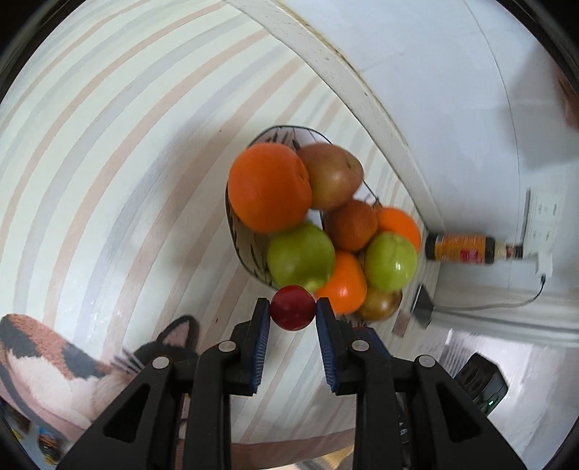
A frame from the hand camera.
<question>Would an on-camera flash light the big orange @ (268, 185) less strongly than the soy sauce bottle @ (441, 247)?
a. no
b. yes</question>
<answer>a. no</answer>
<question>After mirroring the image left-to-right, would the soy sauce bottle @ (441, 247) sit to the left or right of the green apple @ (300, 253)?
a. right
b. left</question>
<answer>b. left</answer>
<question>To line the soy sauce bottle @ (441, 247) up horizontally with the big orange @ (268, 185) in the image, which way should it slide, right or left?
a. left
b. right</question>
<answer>a. left</answer>
